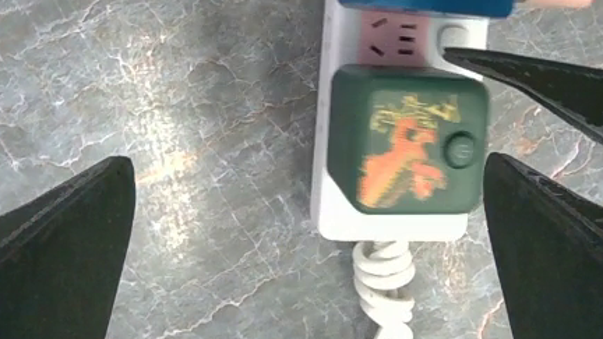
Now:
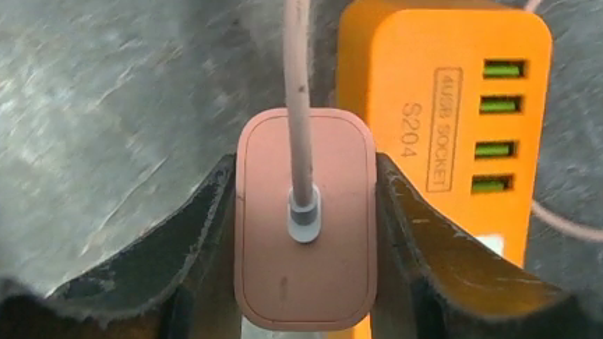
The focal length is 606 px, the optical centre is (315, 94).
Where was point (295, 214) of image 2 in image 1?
moved
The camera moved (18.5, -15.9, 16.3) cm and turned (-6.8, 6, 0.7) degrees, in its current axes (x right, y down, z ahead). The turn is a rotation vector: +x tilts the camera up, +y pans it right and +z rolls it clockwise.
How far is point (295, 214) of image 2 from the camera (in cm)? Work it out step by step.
Same point in image 1: it moved, so can't triangulate
Estimated depth ≈ 11.4 cm
